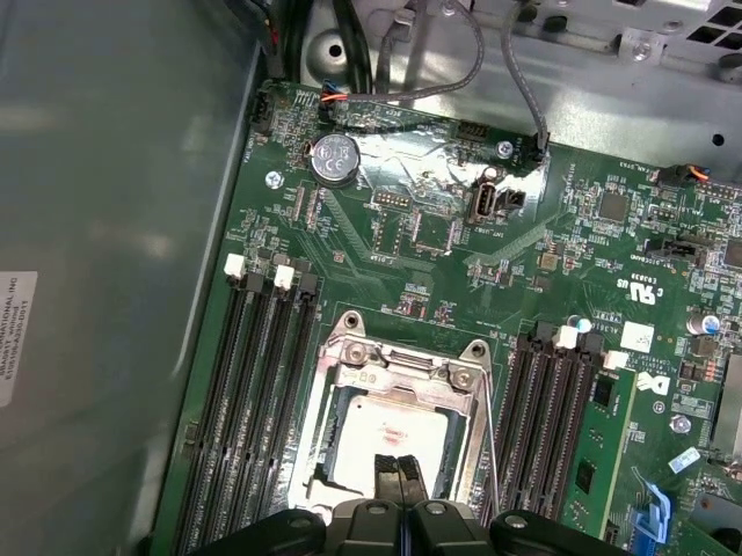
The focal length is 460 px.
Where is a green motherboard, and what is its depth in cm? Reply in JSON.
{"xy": [611, 255], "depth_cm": 19.8}
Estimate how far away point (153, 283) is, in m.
0.153
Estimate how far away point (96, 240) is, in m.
0.117
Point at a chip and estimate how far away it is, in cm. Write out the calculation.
Position in the image: (604, 388)
Edges: (601, 405), (606, 376)
Size in the image = sqrt((606 - 601)**2 + (405 - 376)**2) = 29 px
True size ~ 1.1 cm
Distance from the camera = focal length * true size / size in the image = 460 * 1.1 / 29 = 17.4 cm
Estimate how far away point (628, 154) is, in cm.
21.3
